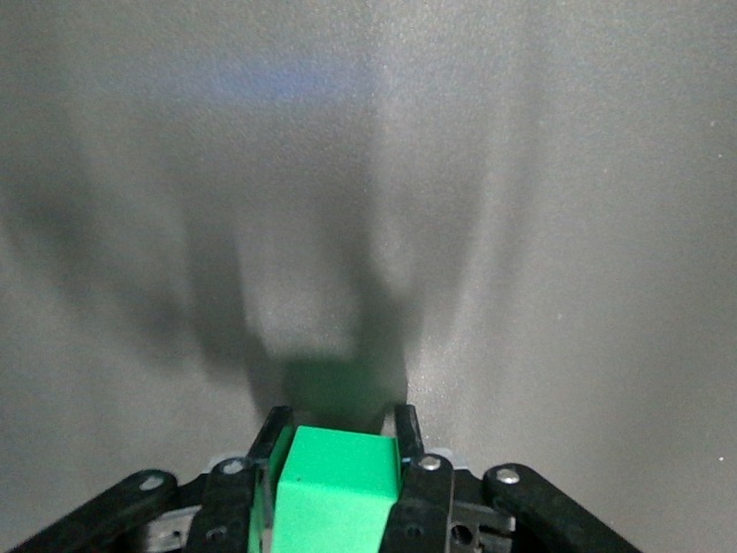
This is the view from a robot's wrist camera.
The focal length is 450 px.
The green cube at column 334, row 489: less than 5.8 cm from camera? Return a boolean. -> false
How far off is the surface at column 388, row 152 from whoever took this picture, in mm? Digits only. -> 130
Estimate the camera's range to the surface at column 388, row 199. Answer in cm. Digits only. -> 13.5
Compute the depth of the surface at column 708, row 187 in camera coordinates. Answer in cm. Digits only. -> 14.0
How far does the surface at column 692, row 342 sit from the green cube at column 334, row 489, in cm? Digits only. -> 14.0
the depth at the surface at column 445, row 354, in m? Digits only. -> 0.158
